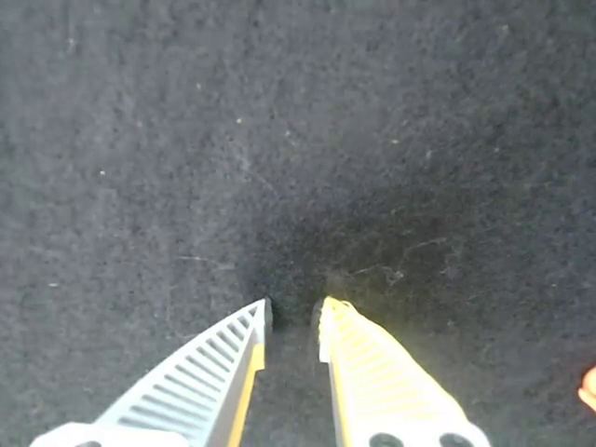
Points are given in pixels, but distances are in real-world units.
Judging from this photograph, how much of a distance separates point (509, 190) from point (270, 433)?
12.5cm

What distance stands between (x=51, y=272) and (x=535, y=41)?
0.15 metres

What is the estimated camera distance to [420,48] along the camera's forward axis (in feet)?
0.34

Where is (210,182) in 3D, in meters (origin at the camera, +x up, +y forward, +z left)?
(0.011, 0.121, 0.022)

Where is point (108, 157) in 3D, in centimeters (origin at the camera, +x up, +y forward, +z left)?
(1.7, 12.0, 5.1)

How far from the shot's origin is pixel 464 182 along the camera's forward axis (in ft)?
0.38

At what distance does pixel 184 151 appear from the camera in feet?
0.39

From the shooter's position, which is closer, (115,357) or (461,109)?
(461,109)

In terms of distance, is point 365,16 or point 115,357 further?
point 115,357

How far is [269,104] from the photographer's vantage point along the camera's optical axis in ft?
0.36

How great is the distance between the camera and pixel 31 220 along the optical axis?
0.13 meters

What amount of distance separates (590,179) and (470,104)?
4.0 centimetres

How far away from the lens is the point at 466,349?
0.469ft

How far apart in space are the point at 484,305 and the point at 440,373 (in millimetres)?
31

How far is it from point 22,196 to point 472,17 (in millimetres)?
132

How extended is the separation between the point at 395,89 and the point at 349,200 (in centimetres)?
3.2

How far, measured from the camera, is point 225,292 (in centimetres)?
13.8

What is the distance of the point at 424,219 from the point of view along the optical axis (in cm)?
12.2

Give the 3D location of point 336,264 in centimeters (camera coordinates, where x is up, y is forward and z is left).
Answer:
(-1.4, 13.0, -1.5)

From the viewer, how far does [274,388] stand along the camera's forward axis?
0.513 ft
